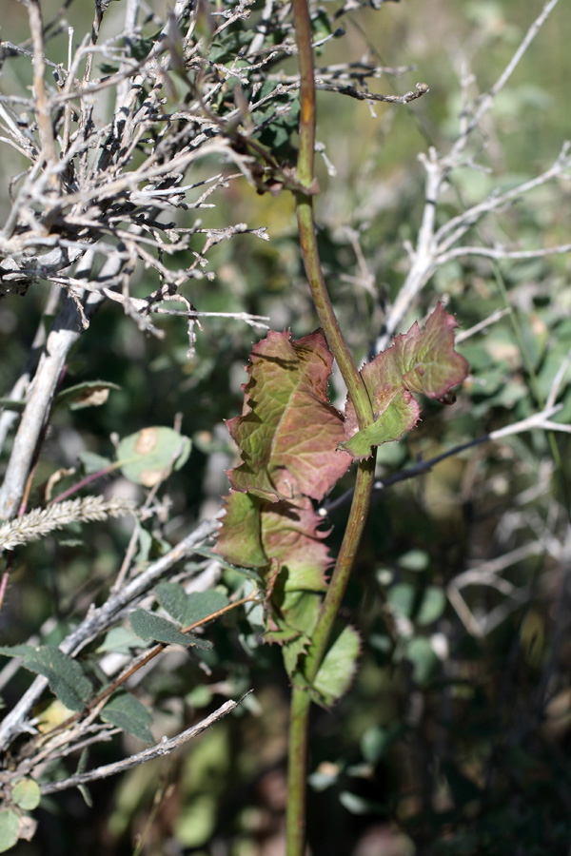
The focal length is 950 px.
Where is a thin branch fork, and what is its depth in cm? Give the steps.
Position in the image: (144, 754)
Opposite edges: (45, 794), (250, 691)
Size in the image = √((250 − 45)² + (794 − 691)²) = 229 px
Physical size ≈ 7.0 cm
Depth = focal length × physical size / size in the image = 950 × 7.0 / 229 = 29.0 cm
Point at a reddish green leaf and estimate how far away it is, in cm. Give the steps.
Position in the image: (288, 421)
Opposite edges: (285, 497), (290, 336)
Size in the image = √((290 − 285)² + (497 − 336)²) = 161 px
Physical size ≈ 5.0 cm
Depth = focal length × physical size / size in the image = 950 × 5.0 / 161 = 29.5 cm
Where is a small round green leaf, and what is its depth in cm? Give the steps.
Position in the image: (151, 454)
Opposite edges: (120, 465), (189, 440)
Size in the image = √((189 − 120)² + (465 − 440)²) = 73 px
Physical size ≈ 2.9 cm
Depth = focal length × physical size / size in the image = 950 × 2.9 / 73 = 37.7 cm
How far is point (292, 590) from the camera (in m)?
0.318
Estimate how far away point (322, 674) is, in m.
0.331
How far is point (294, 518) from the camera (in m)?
0.315
